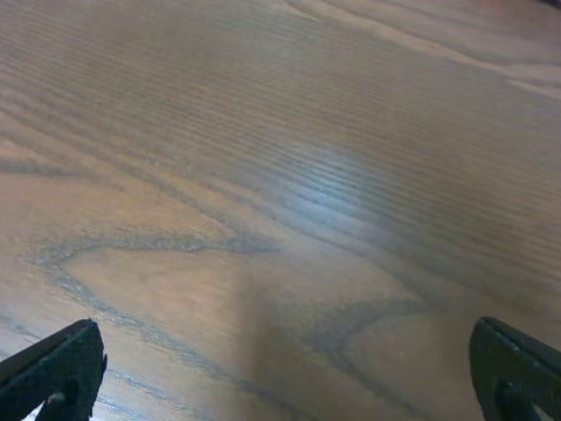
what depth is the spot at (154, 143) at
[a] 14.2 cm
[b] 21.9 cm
[b] 21.9 cm
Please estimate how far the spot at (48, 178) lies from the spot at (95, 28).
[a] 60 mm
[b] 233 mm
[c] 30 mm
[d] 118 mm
[d] 118 mm
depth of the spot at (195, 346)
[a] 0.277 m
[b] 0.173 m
[b] 0.173 m
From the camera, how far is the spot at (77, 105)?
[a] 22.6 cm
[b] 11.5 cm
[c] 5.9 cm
[a] 22.6 cm
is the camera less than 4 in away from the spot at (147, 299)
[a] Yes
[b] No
[b] No
